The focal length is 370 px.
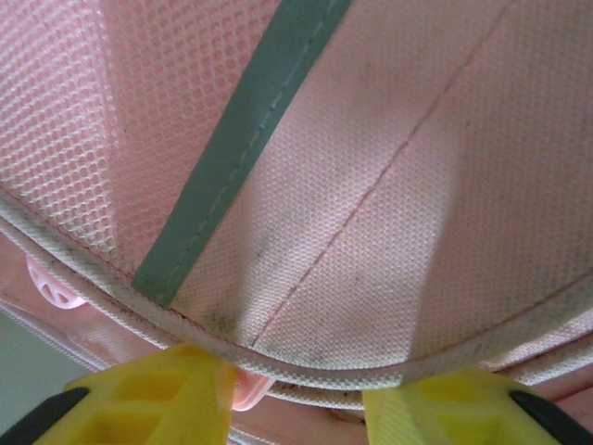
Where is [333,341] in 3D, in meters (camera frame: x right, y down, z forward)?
(0.007, 0.023, 0.070)

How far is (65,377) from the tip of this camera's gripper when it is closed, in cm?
14.9

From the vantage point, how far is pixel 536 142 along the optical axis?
0.06m

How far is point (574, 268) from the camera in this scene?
6.2cm

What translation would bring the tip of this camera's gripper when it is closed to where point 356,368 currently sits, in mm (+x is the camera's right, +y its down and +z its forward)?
(11, -5, -23)

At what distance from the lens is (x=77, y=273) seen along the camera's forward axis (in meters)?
0.08

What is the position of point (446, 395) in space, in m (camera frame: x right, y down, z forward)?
(0.027, 0.031, 0.065)

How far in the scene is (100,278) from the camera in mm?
76

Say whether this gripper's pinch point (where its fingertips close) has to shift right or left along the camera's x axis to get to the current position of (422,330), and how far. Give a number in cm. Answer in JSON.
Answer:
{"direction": "right", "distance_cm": 2.3}

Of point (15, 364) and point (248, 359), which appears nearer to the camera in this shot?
point (248, 359)

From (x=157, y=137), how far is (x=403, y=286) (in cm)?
5.5

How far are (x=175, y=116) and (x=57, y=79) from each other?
0.077ft

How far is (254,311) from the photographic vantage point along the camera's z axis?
7.3 cm

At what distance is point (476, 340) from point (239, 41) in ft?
0.22

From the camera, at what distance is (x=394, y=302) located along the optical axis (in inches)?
2.72

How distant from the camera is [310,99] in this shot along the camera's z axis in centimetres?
6.6

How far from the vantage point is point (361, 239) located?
0.222ft

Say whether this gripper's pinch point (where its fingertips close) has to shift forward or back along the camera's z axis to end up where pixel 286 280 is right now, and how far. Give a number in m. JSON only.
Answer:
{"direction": "back", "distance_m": 0.022}

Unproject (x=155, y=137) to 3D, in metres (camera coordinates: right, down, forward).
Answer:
(-0.027, -0.016, 0.070)

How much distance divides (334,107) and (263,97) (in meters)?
0.01

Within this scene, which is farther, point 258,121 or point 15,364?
point 15,364

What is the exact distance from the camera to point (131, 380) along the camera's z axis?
0.07 meters

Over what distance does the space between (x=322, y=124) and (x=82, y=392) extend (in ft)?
0.21

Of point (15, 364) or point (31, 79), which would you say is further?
point (15, 364)
